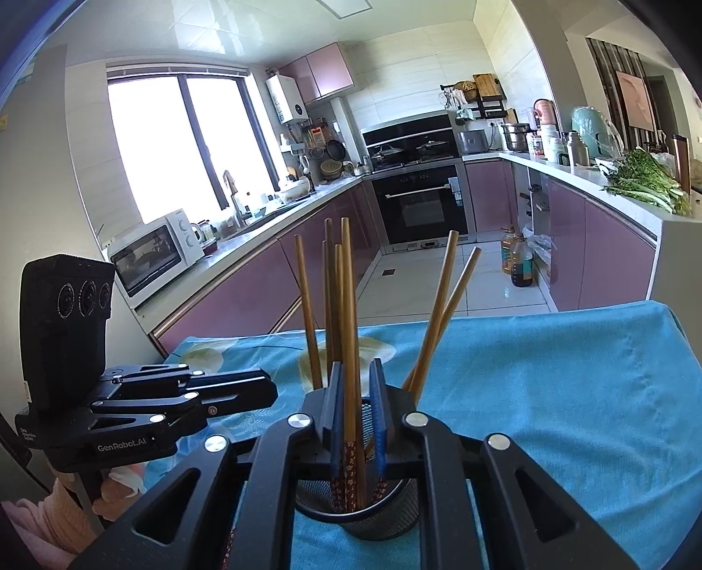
<question>Give me the depth of the surface at [157, 134]. (in m) Tell me briefly.</question>
<answer>1.08 m, roughly.</answer>
<question>Tell me the distance from the viewpoint to the surface at [246, 319]. (in m) Tell me briefly.</question>
<answer>0.96 m from the camera.</answer>
<question>Checking: how far is the surface at [350, 113] from my camera right now, in m? Tell me briefly.</question>
<answer>The depth is 2.30 m.</answer>
